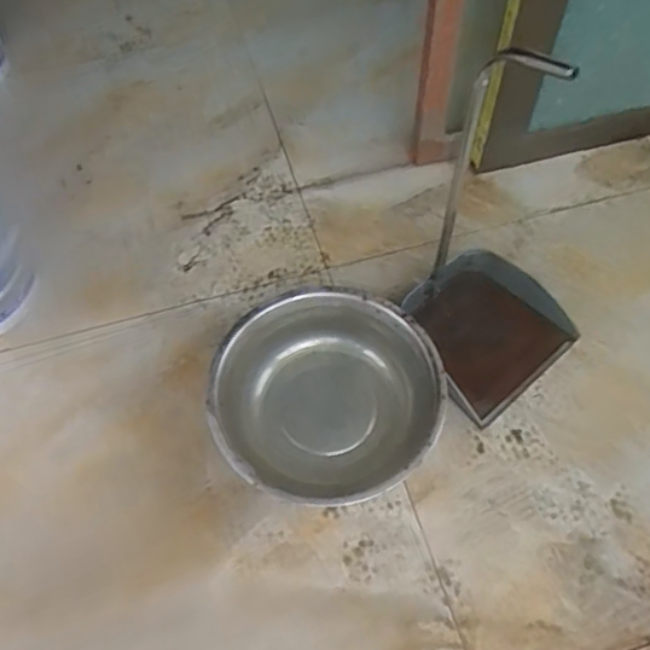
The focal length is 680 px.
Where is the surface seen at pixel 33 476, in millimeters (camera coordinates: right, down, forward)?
(-477, 248, 1106)

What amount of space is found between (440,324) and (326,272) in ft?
0.820

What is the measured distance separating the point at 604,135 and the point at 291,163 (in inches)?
27.06

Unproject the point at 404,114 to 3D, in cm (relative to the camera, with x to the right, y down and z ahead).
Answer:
(17.2, -45.8, 146.9)

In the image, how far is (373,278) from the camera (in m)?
1.331

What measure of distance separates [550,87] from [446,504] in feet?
2.708

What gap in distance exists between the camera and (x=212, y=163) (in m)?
1.490

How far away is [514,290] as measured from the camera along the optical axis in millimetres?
1268

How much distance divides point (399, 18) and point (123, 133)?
0.709m

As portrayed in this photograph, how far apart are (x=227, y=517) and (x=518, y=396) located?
537mm

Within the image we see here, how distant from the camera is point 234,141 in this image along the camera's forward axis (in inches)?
60.53

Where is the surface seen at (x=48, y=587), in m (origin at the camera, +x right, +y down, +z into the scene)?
(-0.418, 0.398, 1.024)

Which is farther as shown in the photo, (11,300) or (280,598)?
(11,300)

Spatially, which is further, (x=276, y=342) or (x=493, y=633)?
(x=276, y=342)

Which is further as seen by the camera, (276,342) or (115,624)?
(276,342)

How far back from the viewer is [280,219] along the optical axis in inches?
54.79

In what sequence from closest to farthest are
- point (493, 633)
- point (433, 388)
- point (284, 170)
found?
point (493, 633), point (433, 388), point (284, 170)

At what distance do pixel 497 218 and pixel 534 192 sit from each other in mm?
112

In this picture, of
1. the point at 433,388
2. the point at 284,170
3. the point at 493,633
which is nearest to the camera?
the point at 493,633

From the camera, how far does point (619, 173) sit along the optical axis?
4.809 feet

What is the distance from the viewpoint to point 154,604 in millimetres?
1020

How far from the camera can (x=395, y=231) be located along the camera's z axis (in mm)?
1372

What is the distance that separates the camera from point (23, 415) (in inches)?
45.77
